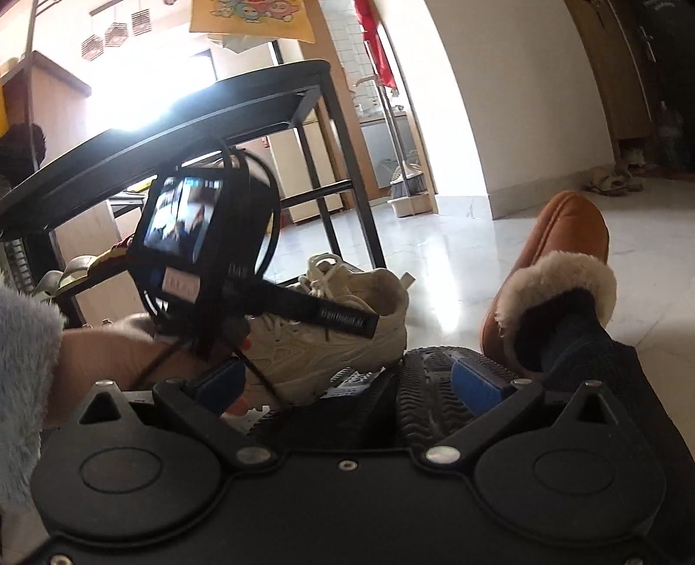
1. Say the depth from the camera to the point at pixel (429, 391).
Approx. 0.260 meters
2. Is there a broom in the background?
Yes, a broom stands near the doorway.
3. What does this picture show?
It shows a black gripper near shoes on the floor of a home, with a person's hand holding a black device and their foot in a brown slipper.
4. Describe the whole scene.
A black gripper is at the bottom of the view, low above a shiny, light-coloured floor, with a cream sneaker and a dark sole just beyond it. On the left, a hand holds a black device with a small screen and cables in front of a black-framed rack, and on the right is a foot in a brown slipper with a fluffy lining. A broom and dustpan stand by a doorway in the background, and bright light comes in at the upper left.
